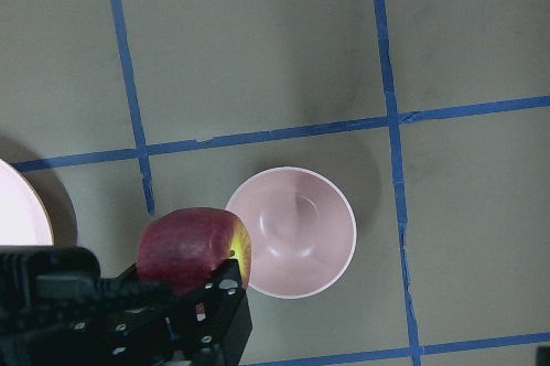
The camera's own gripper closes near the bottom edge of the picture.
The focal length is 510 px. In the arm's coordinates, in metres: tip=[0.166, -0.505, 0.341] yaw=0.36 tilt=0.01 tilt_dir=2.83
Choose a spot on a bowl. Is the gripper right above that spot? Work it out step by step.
Bowl: at (298, 218)
Where the gripper would land: (356, 202)
Offset right in the image ≈ -0.058 m
Offset up in the image ≈ -0.015 m
Image right, in the arm's axes = (cos(yaw), sin(yaw)) = (cos(0.36), sin(0.36)) = (0.936, 0.352)
Image up, in the arm's axes = (-sin(yaw), cos(yaw)) = (-0.352, 0.936)
Move = offset right * image right + offset up * image up = -0.058 * (0.936, 0.352) + (-0.015) * (-0.352, 0.936) = (-0.049, -0.034) m
Goal = tip + move = (0.166, -0.505) + (-0.049, -0.034) = (0.117, -0.539) m
Distance to move = sqrt((-0.049)^2 + (-0.034)^2) = 0.060 m
Lined up (within 0.02 m)? 0.060 >= 0.02, so no
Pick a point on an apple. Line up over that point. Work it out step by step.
Apple: at (187, 244)
Where the gripper would land: (356, 202)
Offset right in the image ≈ -0.109 m
Offset up in the image ≈ 0.003 m
Image right, in the arm's axes = (cos(yaw), sin(yaw)) = (cos(0.36), sin(0.36)) = (0.936, 0.352)
Image up, in the arm's axes = (-sin(yaw), cos(yaw)) = (-0.352, 0.936)
Move = offset right * image right + offset up * image up = -0.109 * (0.936, 0.352) + 0.003 * (-0.352, 0.936) = (-0.103, -0.036) m
Goal = tip + move = (0.166, -0.505) + (-0.103, -0.036) = (0.063, -0.541) m
Distance to move = sqrt((-0.103)^2 + (-0.036)^2) = 0.109 m
Lined up before moving (within 0.02 m)? 0.109 >= 0.02, so no
